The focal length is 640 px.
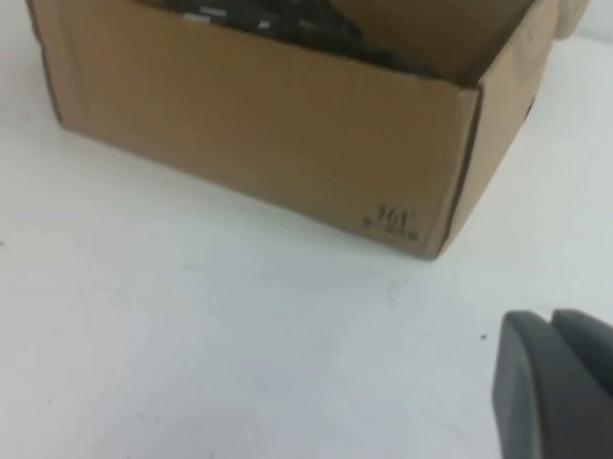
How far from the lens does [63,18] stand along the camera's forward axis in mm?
446

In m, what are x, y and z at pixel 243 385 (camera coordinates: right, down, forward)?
(-0.033, 0.082, 0.338)

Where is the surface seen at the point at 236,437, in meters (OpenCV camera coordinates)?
(-0.034, 0.101, 0.314)

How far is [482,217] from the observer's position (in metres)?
0.463

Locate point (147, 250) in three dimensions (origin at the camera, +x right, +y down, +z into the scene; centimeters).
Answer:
(-10.3, 1.4, 41.6)

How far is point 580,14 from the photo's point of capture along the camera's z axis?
0.637 m

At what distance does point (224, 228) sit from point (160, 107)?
99mm

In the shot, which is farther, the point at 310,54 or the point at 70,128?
the point at 70,128

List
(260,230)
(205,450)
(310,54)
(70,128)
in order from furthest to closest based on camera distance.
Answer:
(70,128) → (260,230) → (310,54) → (205,450)

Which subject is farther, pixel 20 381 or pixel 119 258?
pixel 119 258

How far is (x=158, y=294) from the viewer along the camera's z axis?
1.265ft

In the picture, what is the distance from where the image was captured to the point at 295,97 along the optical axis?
39.5 cm

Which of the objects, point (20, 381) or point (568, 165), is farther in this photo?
point (568, 165)

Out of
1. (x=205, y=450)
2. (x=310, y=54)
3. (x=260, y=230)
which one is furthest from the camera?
(x=260, y=230)

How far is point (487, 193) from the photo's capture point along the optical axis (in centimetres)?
48.7

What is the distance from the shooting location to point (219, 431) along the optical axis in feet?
1.037

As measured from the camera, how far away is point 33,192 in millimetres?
458

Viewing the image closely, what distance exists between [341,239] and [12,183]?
0.787 ft

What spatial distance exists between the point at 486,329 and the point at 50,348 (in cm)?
24.6

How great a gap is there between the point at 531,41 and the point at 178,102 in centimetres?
23.9

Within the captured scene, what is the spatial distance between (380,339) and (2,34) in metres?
0.527

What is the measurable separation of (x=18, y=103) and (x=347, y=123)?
32.0 cm

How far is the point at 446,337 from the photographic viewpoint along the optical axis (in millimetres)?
372
